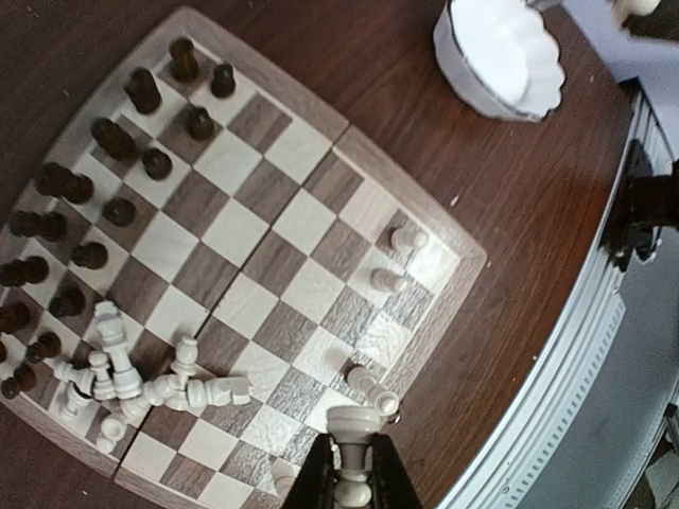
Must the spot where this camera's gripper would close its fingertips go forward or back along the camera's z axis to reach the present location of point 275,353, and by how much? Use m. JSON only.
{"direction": "forward", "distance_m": 0.117}

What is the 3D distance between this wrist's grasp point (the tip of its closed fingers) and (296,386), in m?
0.129

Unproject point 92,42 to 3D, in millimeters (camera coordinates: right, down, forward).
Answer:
(-183, -159, 176)

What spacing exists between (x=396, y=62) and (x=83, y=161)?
0.778ft

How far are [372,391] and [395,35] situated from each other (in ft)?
0.885

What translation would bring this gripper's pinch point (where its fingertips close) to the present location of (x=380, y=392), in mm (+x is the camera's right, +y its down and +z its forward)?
(16, 18, 97)

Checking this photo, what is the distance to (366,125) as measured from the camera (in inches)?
9.79

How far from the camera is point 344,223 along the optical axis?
8.67 inches

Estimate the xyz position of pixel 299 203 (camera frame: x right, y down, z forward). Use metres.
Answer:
(-0.030, -0.037, 0.210)

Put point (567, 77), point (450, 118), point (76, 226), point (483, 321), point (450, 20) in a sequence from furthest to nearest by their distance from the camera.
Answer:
point (567, 77) > point (483, 321) > point (450, 118) > point (450, 20) > point (76, 226)

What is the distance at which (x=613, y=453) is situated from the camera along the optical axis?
0.413m

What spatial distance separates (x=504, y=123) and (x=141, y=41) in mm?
310

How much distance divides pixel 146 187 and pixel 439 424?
0.947ft

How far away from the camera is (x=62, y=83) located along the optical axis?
0.171 meters

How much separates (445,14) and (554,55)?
129 mm

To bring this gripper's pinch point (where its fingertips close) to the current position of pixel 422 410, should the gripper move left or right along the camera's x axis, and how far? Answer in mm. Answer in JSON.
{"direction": "right", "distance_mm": 60}

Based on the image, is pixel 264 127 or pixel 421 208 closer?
pixel 264 127

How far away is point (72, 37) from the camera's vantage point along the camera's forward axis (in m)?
0.169

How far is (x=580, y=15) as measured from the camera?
339mm

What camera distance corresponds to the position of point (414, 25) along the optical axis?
0.259 m

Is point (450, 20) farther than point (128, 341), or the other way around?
point (450, 20)

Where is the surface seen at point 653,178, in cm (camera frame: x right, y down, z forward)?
(38.2, -10.8, 32.9)

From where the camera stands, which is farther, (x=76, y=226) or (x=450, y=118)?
(x=450, y=118)

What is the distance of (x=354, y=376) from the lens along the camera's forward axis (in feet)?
0.724

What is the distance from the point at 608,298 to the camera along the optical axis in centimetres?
36.2

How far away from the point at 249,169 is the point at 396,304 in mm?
127

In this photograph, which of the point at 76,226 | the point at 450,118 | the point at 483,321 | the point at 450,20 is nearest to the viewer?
the point at 76,226
